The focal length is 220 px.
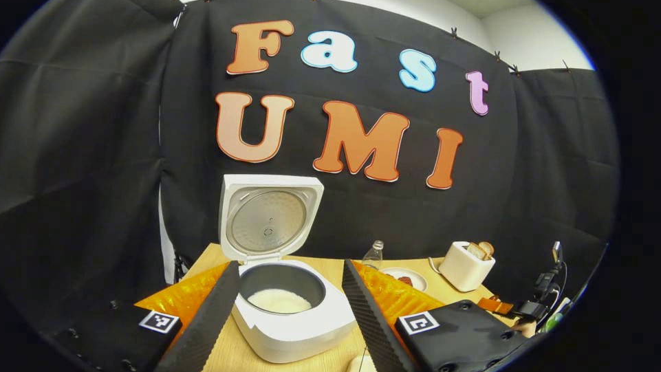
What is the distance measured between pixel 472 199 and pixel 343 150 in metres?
0.79

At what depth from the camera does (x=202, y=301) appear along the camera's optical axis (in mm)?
85

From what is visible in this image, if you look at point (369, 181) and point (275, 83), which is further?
point (369, 181)

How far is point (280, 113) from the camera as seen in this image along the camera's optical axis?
80.2cm

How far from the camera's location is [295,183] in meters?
0.47

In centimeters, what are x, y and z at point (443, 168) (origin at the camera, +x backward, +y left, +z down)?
(-94.9, -54.7, -8.7)

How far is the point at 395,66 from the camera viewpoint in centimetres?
81.1

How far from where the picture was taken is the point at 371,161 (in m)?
0.89

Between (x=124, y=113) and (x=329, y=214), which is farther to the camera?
(x=329, y=214)

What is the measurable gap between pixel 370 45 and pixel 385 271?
108.2cm

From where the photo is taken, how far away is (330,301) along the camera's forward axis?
1.242 ft

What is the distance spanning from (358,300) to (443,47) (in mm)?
1267

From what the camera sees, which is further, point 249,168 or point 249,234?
point 249,168

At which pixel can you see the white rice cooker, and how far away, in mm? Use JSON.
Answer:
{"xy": [291, 331], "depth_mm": 275}

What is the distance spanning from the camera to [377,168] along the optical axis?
2.964ft

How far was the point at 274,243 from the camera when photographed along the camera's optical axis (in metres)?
0.53

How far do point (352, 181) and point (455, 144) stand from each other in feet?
1.84

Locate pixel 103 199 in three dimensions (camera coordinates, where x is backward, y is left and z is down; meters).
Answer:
(-0.452, 0.772, 0.071)
